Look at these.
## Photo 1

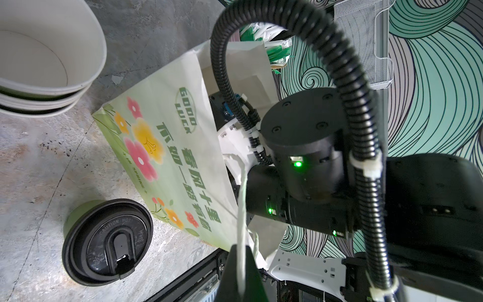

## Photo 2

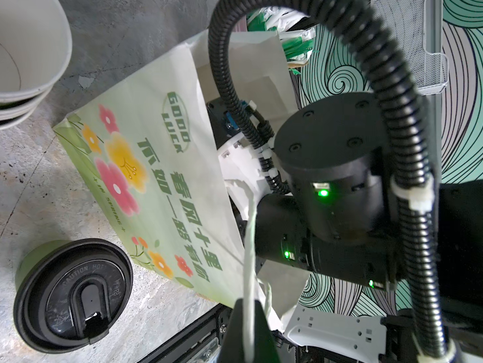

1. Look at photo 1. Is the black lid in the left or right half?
left
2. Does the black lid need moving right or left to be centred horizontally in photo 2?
right
